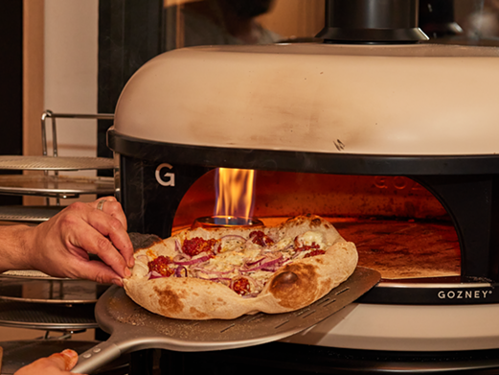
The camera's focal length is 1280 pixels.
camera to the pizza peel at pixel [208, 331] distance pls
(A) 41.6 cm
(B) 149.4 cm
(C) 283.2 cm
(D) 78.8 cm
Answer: (B) 149.4 cm
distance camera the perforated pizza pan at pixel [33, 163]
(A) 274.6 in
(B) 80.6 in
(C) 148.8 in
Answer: (B) 80.6 in
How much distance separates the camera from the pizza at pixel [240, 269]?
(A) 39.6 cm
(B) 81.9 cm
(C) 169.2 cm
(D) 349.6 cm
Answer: (C) 169.2 cm
